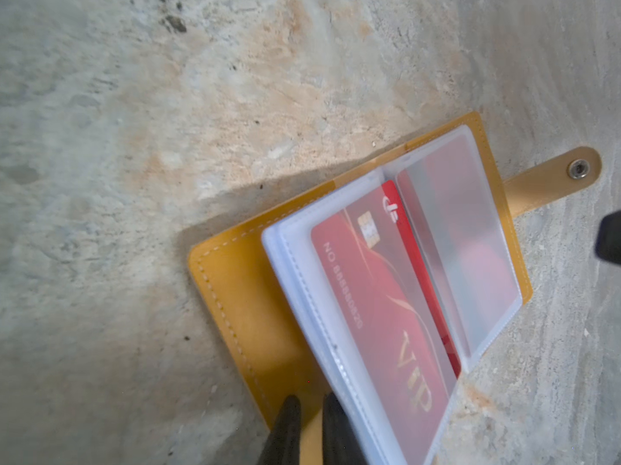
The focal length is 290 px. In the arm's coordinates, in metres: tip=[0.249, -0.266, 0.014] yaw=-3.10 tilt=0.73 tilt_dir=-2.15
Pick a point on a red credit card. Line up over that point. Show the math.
Red credit card: pixel (363, 239)
Going straight down, the gripper lands at: (294, 400)
Gap right in the picture: about 0.015 m
Gap up in the picture: about 0.052 m
Picture right, in the arm's axes = (cos(yaw), sin(yaw)) = (cos(-3.10), sin(-3.10)) = (-0.999, -0.042)
Picture up, in the arm's axes = (-sin(yaw), cos(yaw)) = (0.042, -0.999)
Move = gap right * picture right + gap up * picture up = 0.015 * (-0.999, -0.042) + 0.052 * (0.042, -0.999) = (-0.013, -0.053) m
Target = tip + move = (0.249, -0.266) + (-0.013, -0.053) = (0.236, -0.319) m
Length of the move = sqrt((-0.013)^2 + (-0.053)^2) = 0.055 m
Already lined up (within 0.02 m)? 0.055 >= 0.02, so no
